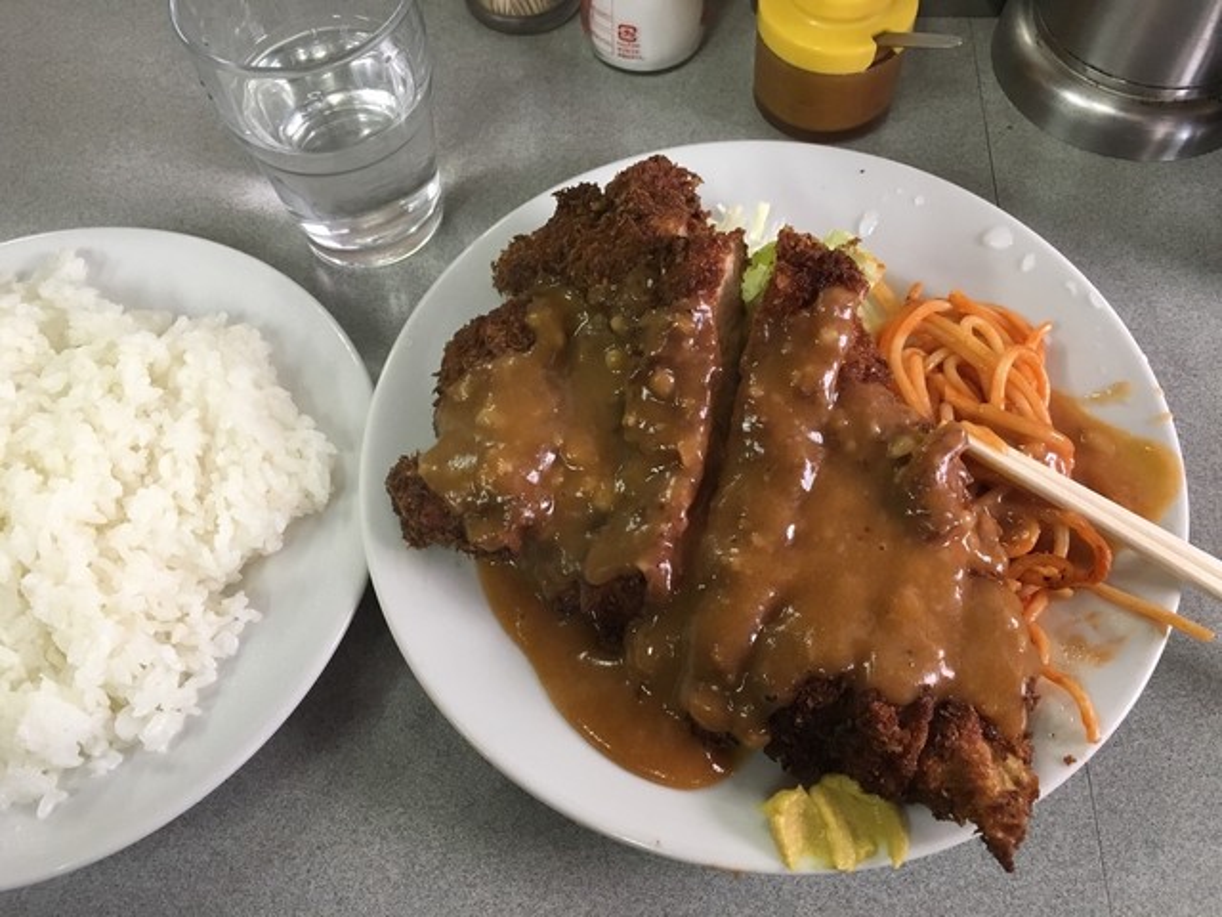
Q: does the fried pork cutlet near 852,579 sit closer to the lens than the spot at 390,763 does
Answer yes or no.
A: Yes.
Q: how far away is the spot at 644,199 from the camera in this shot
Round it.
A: About 0.51 m.
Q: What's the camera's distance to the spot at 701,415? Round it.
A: About 0.48 m.
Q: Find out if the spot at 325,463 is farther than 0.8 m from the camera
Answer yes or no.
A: No.
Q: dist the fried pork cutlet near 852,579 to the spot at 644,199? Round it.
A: About 0.15 m.
